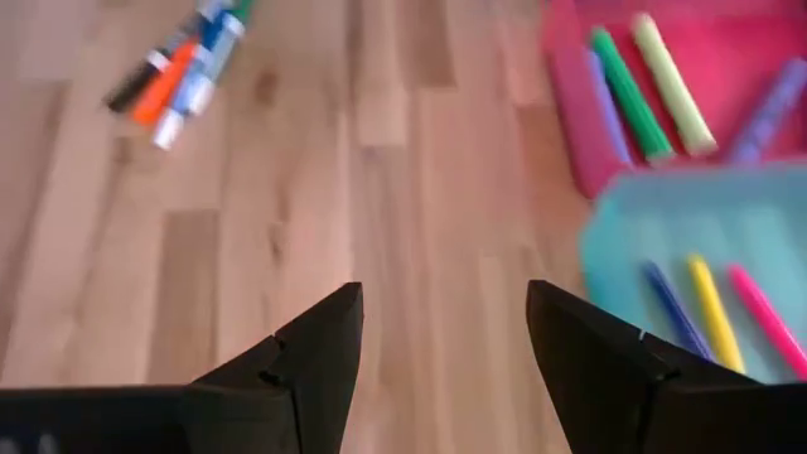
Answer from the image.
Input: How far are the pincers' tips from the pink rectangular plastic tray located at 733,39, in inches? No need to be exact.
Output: 16 in
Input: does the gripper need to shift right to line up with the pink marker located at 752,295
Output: Yes
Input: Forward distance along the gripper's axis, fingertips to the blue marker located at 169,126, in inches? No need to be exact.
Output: 8 in
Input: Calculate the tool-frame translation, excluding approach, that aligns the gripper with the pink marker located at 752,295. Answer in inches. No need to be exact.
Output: Right by 9 in, then down by 3 in
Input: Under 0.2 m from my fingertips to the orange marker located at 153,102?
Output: No
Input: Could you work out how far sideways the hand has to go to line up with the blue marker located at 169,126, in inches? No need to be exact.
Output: Left by 8 in
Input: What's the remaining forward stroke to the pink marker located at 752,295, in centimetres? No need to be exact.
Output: 14 cm
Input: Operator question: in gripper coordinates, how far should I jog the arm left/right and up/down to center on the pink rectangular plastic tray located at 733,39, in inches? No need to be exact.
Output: Right by 10 in, then up by 3 in
